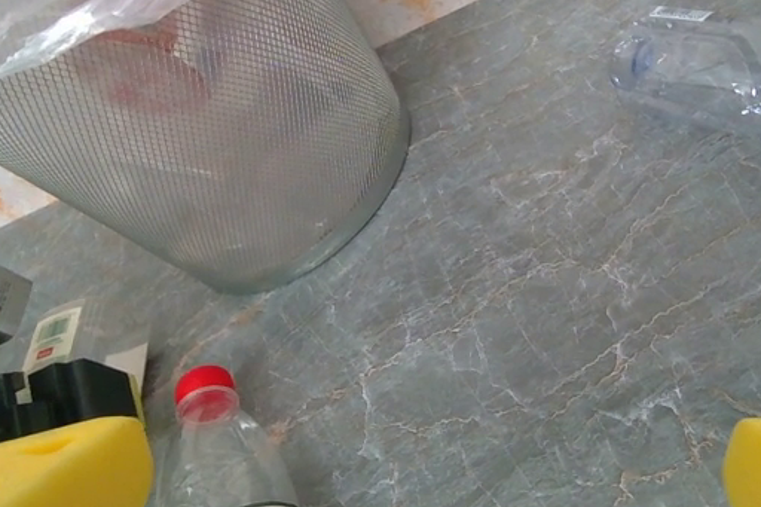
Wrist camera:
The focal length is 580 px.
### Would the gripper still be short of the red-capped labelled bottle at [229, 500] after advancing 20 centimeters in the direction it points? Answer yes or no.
no

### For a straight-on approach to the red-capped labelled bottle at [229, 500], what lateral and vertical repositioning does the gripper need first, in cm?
left: 9.1 centimeters / down: 14.6 centimeters

